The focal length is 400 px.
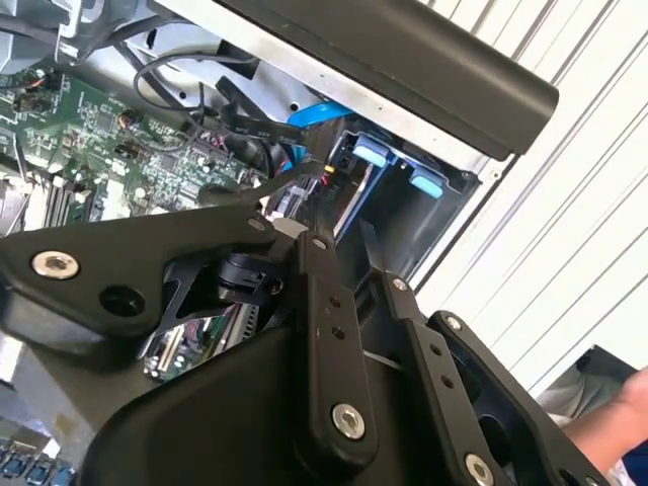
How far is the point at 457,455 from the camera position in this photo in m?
0.07

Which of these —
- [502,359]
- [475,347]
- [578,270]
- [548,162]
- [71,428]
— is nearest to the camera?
[71,428]

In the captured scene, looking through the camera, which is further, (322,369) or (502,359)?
(502,359)

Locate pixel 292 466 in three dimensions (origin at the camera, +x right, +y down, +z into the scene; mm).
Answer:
(-5, 35, 62)

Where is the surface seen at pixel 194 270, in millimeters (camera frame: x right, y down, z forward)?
(-30, 7, 93)

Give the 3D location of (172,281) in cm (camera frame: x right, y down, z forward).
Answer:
(-3.4, 0.9, 9.0)

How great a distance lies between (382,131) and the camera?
0.636 feet

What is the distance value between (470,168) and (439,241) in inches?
1.58

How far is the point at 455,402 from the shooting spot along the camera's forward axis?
8.0 cm

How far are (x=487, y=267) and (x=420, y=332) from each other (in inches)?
12.67

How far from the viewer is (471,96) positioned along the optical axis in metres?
0.17

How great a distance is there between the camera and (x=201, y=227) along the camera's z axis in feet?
0.32

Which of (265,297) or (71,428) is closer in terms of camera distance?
(71,428)

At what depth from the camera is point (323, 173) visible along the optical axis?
0.20 metres

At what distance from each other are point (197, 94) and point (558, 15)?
280 mm

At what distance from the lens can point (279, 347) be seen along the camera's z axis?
0.272ft

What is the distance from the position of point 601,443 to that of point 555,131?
46.2 centimetres

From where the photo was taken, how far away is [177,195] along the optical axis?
357 millimetres

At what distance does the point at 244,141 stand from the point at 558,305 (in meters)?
0.34

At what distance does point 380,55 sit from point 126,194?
0.28 metres

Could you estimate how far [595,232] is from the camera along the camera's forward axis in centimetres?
36.4

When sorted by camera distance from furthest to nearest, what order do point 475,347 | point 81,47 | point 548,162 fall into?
point 548,162 → point 81,47 → point 475,347
